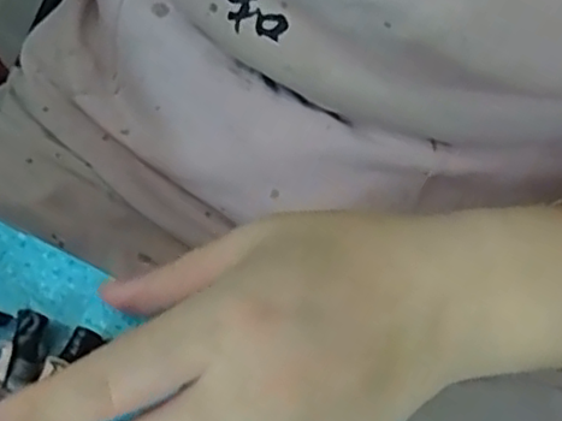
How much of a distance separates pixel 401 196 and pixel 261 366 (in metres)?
0.18

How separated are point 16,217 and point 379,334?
27.5 centimetres

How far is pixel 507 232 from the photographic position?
236 mm

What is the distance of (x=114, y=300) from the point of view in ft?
0.81

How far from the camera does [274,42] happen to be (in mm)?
327

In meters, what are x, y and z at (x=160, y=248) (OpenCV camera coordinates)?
(-0.070, 0.022, 0.434)

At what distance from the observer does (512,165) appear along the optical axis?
360mm

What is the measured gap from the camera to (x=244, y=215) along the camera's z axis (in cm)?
38.3

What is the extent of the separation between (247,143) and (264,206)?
0.03 m

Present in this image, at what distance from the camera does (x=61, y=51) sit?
448mm

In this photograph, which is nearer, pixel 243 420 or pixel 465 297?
pixel 243 420

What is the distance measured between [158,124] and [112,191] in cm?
5.8

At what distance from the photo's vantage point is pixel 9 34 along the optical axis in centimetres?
121.0

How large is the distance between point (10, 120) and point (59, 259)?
209 mm

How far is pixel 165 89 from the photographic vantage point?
39.6 cm

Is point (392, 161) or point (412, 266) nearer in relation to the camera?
point (412, 266)

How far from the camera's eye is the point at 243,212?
0.38 meters

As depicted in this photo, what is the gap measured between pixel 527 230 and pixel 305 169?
0.15 metres

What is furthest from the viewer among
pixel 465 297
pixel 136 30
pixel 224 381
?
pixel 136 30

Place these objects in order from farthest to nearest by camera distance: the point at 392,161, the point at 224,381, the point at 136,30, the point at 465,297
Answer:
the point at 136,30, the point at 392,161, the point at 465,297, the point at 224,381

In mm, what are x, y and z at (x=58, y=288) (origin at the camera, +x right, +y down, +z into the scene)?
(-81, 28, 267)

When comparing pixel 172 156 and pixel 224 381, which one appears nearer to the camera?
pixel 224 381

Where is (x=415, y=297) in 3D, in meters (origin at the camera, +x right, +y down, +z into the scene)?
(0.040, 0.026, 0.223)
